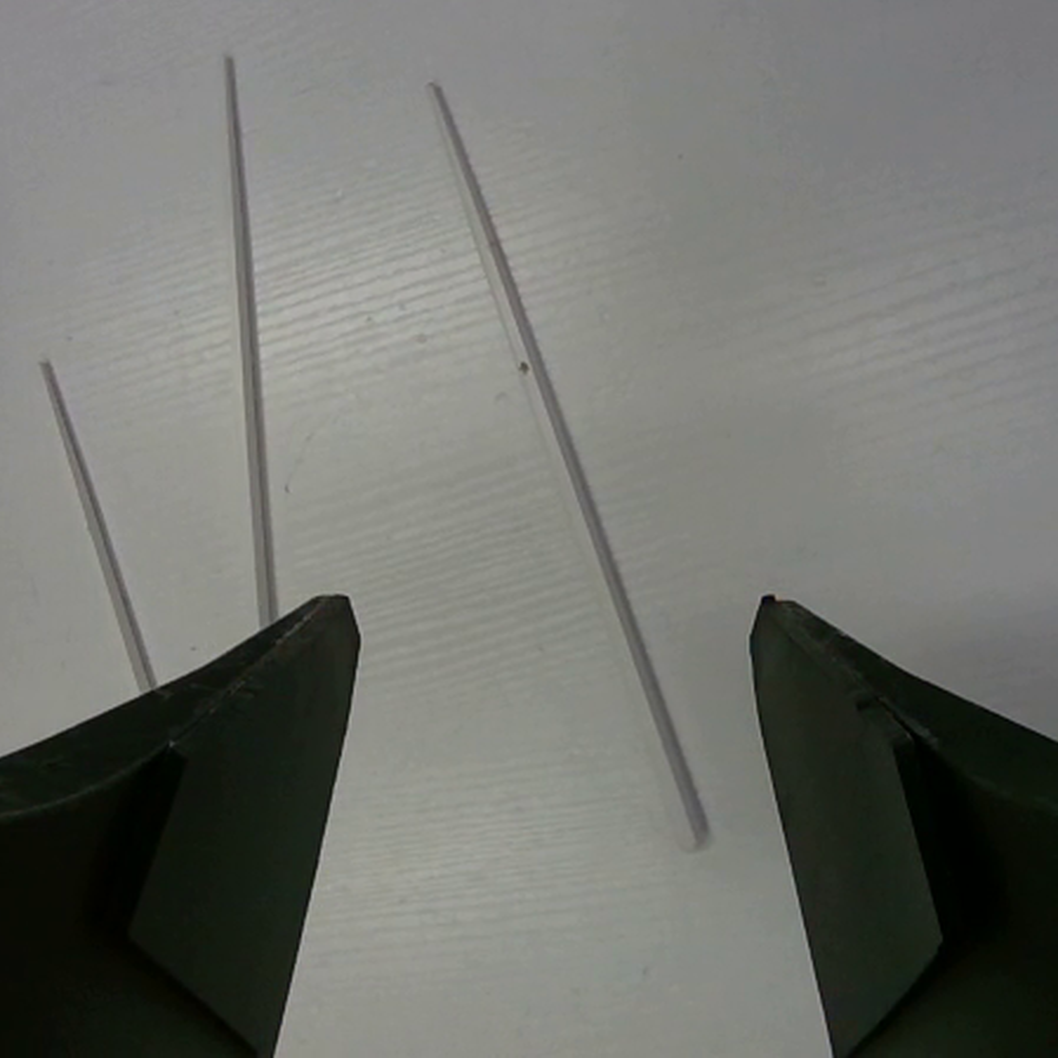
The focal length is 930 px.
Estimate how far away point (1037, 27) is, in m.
0.229
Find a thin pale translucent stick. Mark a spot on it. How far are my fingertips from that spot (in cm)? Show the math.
Where the fingertips would meet: pixel (548, 619), depth ≈ 14.9 cm
Thin pale translucent stick: pixel (684, 799), depth ≈ 26.5 cm
Forward = object depth - fingertip depth = 26.5 - 14.9 = 11.6 cm
Right of the fingertips ≈ 3.9 cm
Down from the fingertips ≈ 6.8 cm
Distance = sqrt(forward^2 + right^2 + down^2) = sqrt(11.6^2 + 3.9^2 + 6.8^2) = 14.0 cm
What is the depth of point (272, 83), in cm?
27.6
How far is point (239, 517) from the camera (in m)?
0.290
